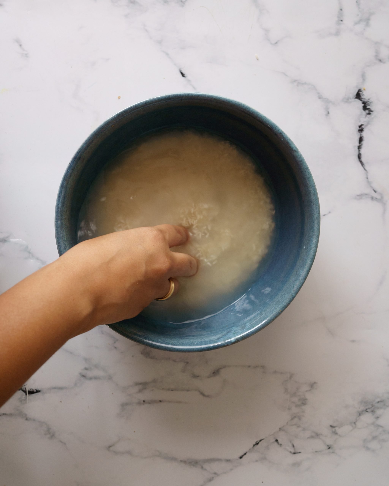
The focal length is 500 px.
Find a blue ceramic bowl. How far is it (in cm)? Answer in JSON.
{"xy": [277, 177], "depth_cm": 50.0}
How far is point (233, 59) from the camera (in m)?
0.533
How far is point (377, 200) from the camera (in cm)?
53.9
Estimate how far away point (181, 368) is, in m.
0.541
